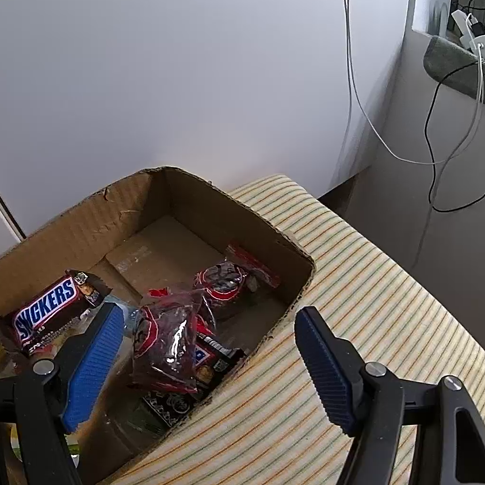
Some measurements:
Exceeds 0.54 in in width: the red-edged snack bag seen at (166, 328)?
yes
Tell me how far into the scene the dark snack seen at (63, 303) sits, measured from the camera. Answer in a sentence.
Its depth is about 6.4 in.
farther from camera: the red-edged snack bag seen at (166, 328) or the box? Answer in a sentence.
That would be the box.
